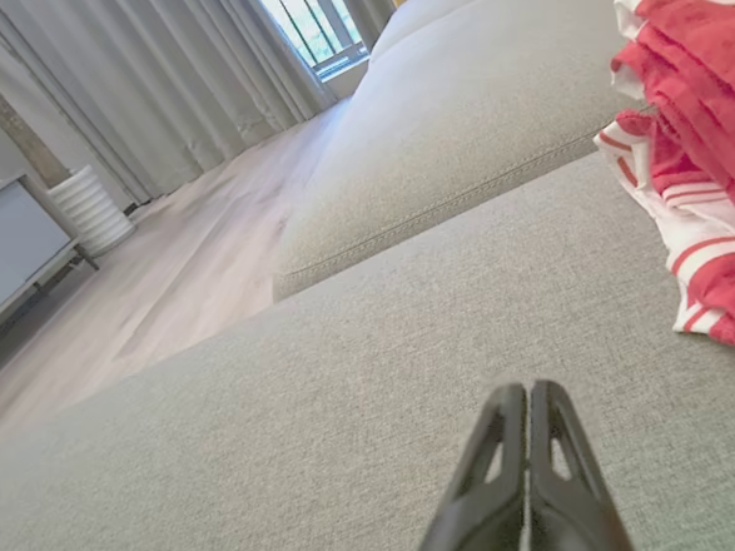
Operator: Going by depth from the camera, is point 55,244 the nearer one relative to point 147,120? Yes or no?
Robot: Yes.
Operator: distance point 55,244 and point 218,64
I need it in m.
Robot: 1.38 m.
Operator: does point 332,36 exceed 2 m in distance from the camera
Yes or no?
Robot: Yes.
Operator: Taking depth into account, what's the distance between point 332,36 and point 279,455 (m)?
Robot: 3.80 m.
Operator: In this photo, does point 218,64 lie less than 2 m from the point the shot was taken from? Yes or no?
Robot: No.
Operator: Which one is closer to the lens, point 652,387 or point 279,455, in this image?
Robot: Point 652,387.
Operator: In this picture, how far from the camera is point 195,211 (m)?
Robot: 3.17 m.
